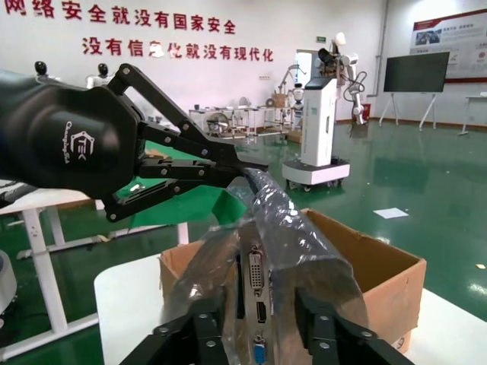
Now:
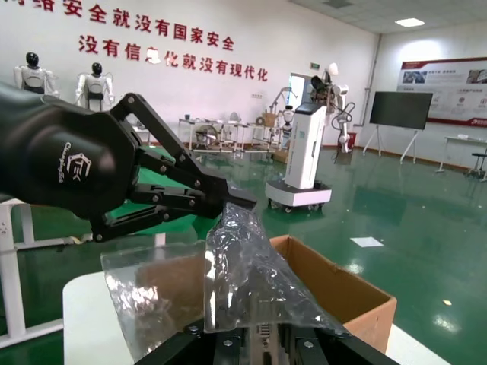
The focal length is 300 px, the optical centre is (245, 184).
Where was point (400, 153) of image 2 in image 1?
[419, 119]
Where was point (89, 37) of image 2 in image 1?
[92, 39]
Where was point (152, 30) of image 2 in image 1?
[152, 23]
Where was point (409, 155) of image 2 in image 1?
[428, 120]
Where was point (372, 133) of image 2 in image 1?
[387, 102]
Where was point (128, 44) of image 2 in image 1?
[131, 41]
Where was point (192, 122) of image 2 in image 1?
[202, 111]
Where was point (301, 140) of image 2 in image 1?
[314, 116]
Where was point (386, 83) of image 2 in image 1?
[398, 47]
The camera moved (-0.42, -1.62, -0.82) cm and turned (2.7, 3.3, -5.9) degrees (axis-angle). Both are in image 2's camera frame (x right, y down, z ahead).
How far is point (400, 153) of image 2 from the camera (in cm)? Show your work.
Same point in image 1: (419, 119)
Lens distortion: small
Corrected for the turn = (419, 119) rotated by (-2.7, -3.3, 5.9) degrees = (400, 152)
Shift in y = 152 - 153 = -1 px, too small to triangulate
Depth by eye ≈ 670.2 cm
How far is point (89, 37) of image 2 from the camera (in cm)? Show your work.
Same point in image 1: (92, 39)
Lens distortion: small
Corrected for the turn = (92, 39) rotated by (-2.7, -3.3, 5.9) degrees = (89, 36)
Shift in y = 36 - 37 = -1 px, too small to triangulate
Depth by eye ≈ 531.7 cm
